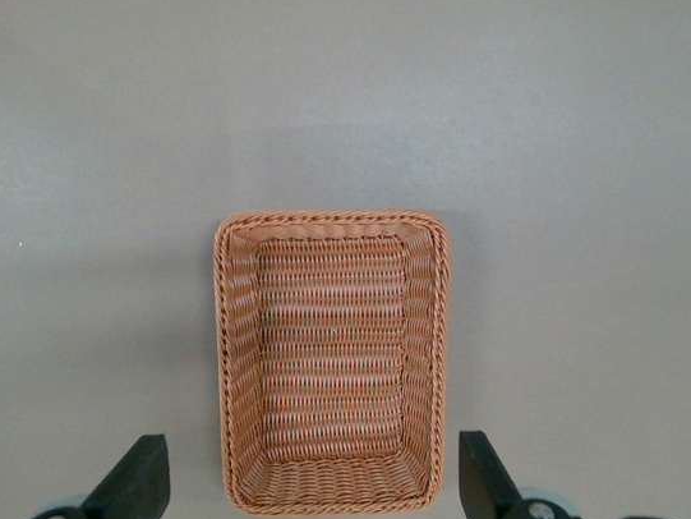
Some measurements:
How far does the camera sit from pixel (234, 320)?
53.0 cm
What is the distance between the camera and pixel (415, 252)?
54.4 cm
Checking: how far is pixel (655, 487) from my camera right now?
60.7 cm
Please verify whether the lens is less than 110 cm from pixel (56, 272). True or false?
true
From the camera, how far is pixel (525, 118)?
54.7 cm
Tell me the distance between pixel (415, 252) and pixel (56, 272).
40.6 cm
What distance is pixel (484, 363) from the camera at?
58.3 cm
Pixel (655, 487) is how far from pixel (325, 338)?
45.5 cm
